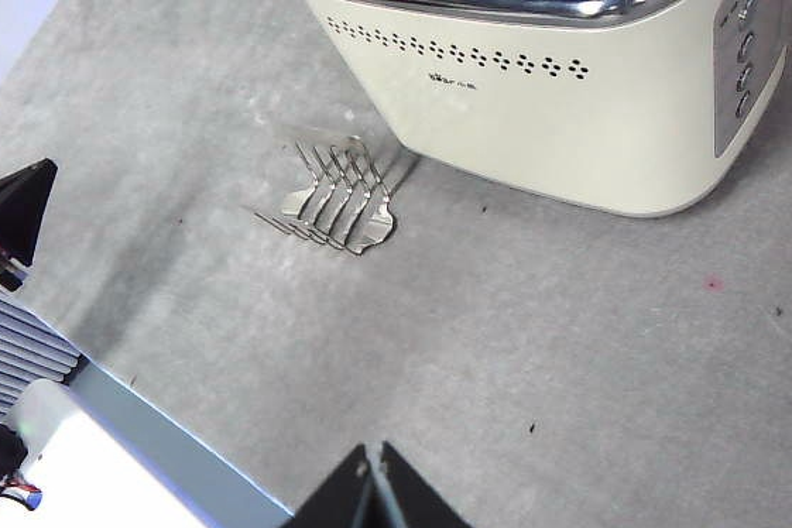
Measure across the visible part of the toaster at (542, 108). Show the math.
True span ≈ 23.6 cm
Endpoints: (377, 108), (765, 108)
Apparent span = 765 - 377 = 388 px
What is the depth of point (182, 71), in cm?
69.6
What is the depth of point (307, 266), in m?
0.52
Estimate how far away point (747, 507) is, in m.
0.33
